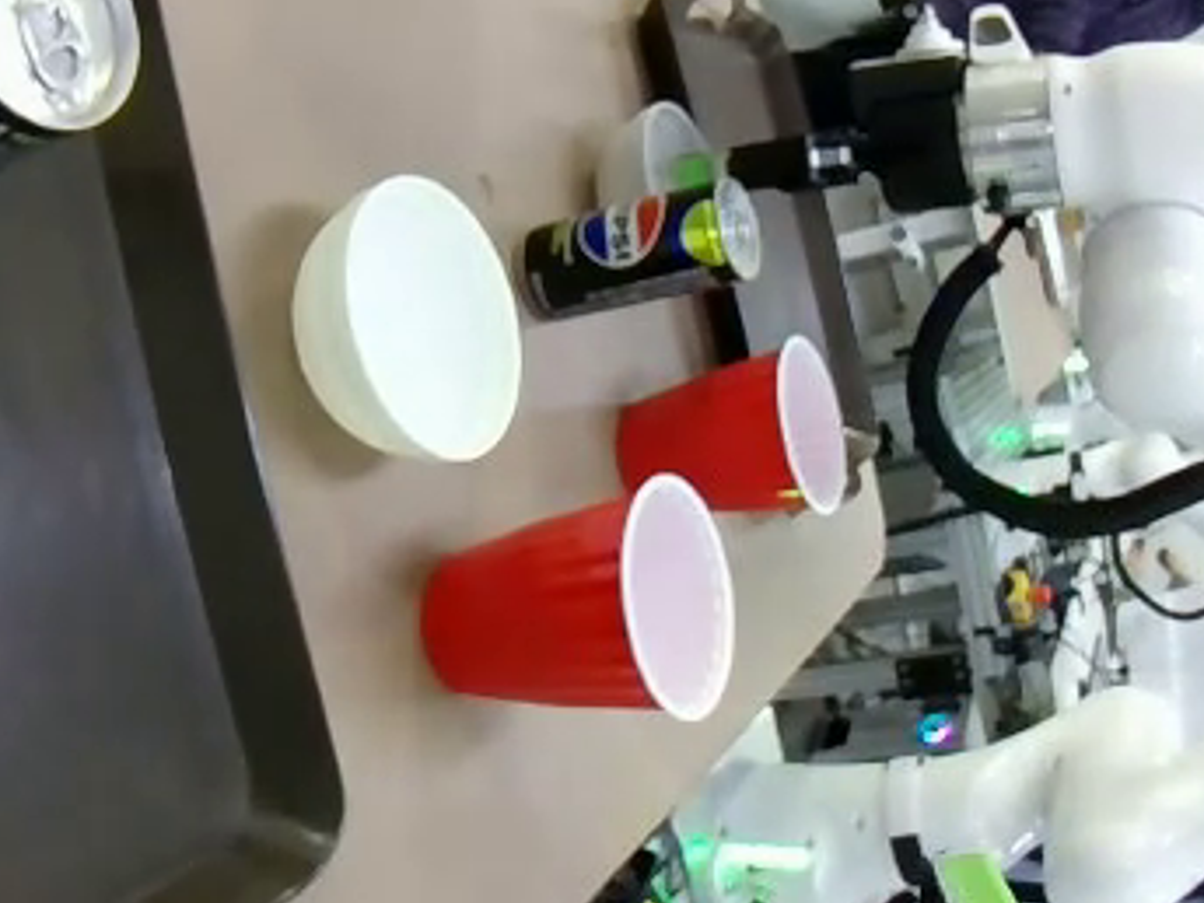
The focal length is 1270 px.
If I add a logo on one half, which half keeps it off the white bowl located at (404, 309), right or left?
Right
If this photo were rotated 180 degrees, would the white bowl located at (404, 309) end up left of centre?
No
